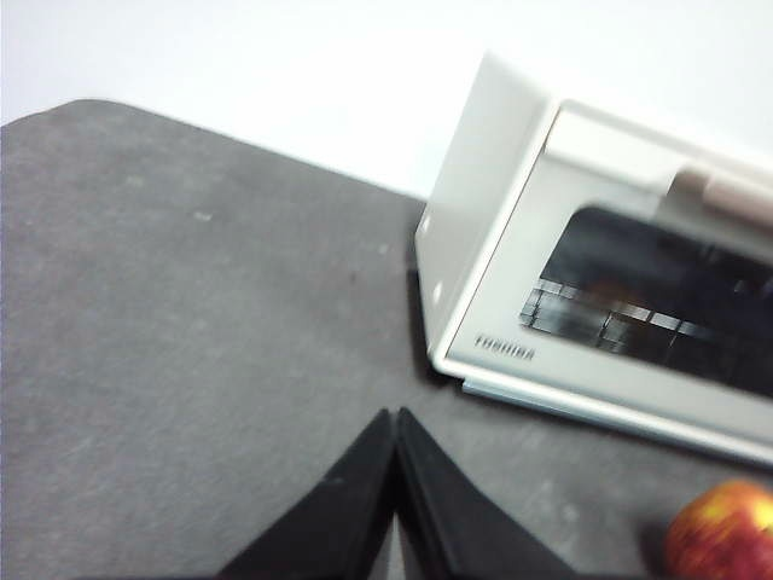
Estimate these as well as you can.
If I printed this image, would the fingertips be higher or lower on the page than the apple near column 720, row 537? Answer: Higher.
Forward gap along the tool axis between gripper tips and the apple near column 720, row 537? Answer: 0.109 m.
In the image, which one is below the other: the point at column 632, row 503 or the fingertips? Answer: The point at column 632, row 503.
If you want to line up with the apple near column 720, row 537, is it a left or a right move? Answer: Right.
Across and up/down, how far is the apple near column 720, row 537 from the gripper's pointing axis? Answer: Right: 0.161 m, down: 0.140 m.
